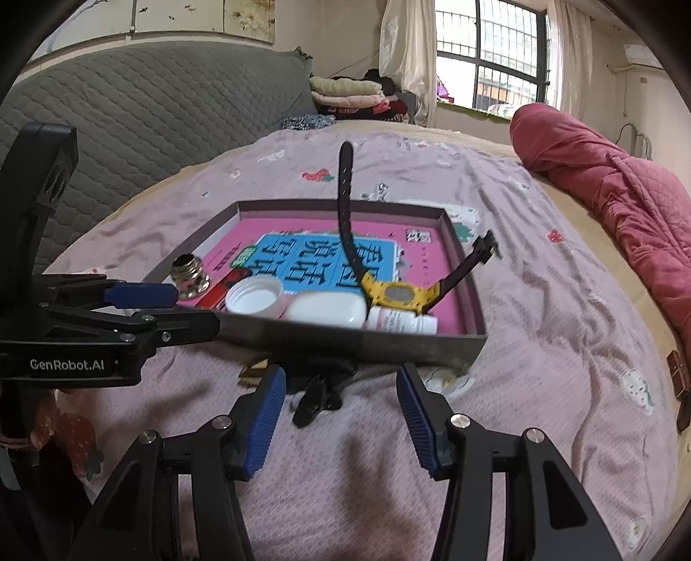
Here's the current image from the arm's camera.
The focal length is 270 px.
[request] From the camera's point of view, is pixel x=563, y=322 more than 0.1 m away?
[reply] Yes
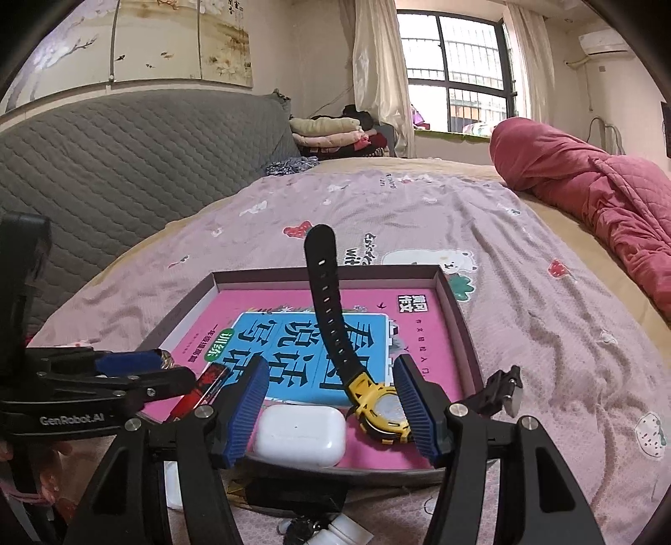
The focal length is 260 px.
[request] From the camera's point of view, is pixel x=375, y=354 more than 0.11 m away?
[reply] Yes
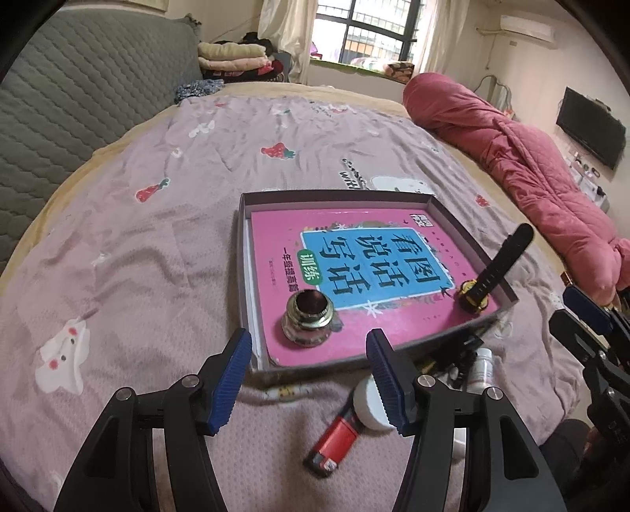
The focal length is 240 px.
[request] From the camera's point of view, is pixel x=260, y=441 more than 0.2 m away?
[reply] No
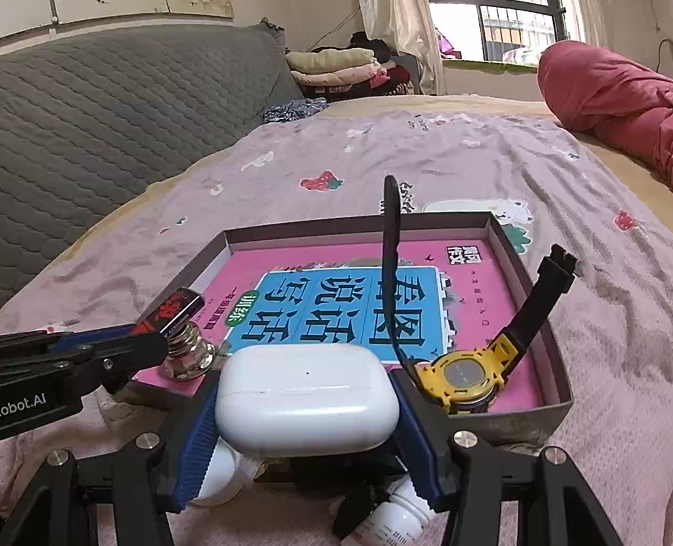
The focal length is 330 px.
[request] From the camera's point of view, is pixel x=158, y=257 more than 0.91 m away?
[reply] No
